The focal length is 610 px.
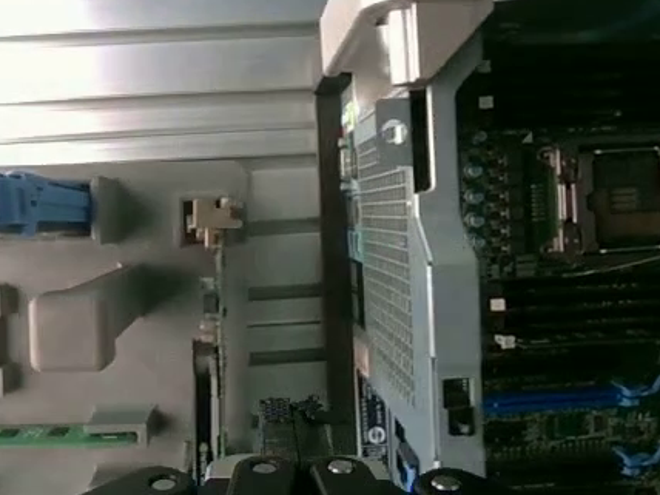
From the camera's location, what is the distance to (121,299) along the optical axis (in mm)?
276

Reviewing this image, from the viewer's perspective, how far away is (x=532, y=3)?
0.280 meters

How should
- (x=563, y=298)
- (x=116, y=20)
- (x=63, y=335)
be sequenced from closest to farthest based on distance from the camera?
1. (x=63, y=335)
2. (x=116, y=20)
3. (x=563, y=298)

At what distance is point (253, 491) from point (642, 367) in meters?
0.349

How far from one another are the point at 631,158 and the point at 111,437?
1.122ft

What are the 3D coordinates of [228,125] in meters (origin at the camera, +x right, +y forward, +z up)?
(-0.061, 0.362, 0.074)

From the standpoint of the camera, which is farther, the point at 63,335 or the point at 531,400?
the point at 531,400

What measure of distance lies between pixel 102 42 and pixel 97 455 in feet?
0.820

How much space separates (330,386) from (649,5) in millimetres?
260

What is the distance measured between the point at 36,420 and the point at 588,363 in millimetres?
331

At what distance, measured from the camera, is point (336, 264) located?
357 millimetres

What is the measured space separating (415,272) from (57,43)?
26.3 cm

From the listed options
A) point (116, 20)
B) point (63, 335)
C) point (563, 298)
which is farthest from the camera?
point (563, 298)

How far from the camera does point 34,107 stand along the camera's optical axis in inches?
13.60

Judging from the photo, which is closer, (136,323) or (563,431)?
(136,323)

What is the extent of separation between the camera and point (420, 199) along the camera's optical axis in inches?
8.76

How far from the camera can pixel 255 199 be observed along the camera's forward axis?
1.202 feet

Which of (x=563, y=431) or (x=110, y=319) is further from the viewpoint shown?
(x=563, y=431)

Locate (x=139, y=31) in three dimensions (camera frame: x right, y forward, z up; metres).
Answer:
(-0.114, 0.351, 0.130)

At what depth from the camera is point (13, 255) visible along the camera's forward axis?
341 millimetres

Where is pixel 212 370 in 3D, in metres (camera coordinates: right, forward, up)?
(-0.057, 0.289, -0.059)

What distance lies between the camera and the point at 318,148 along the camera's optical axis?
35.2 centimetres

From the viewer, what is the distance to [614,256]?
0.375 meters
